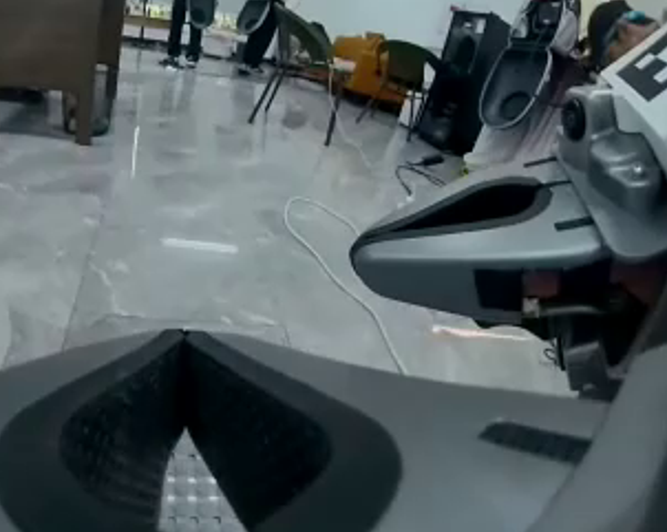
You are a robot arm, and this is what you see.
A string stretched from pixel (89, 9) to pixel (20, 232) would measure 28.7 in.
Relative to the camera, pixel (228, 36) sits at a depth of 154.3 in.
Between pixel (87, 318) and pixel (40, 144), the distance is 31.0 in.
